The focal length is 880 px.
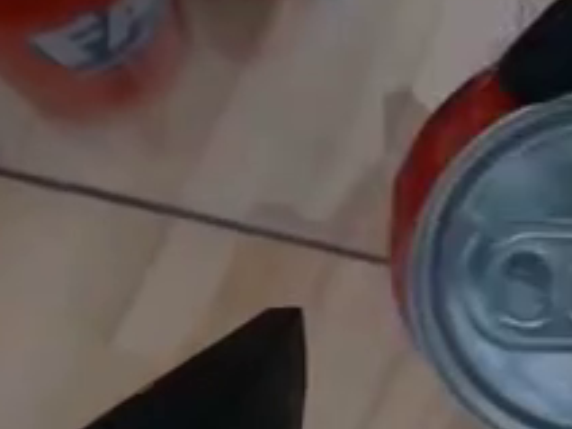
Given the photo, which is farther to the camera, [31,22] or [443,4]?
[443,4]

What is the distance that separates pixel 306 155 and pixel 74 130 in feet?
0.251

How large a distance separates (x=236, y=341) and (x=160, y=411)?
19 millimetres

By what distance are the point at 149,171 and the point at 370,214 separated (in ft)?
0.248

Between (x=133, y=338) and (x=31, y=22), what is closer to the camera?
(x=31, y=22)

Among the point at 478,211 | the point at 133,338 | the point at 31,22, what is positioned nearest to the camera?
the point at 478,211

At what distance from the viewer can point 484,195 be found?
0.359 feet

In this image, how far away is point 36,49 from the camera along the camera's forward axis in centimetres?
20.6

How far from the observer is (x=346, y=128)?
30.5 centimetres

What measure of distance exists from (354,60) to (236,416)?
0.786 ft

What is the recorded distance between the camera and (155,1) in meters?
0.225

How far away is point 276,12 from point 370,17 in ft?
0.109

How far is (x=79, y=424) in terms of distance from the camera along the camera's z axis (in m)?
0.294

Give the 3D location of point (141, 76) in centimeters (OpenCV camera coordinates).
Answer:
(-4.2, -4.1, 27.0)

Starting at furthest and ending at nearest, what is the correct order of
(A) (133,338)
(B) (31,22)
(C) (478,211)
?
(A) (133,338) → (B) (31,22) → (C) (478,211)

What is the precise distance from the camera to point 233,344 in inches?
3.81

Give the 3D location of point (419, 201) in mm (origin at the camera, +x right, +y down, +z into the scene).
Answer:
(18, -2, 113)

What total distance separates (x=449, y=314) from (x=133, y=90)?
0.600 feet

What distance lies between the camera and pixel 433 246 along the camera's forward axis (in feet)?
0.367

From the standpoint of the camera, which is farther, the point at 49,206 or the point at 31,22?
the point at 49,206

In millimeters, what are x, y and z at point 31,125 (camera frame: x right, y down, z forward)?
(-82, -29, 301)

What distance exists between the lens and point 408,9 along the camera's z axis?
1.017ft

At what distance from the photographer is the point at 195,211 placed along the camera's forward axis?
0.987 ft
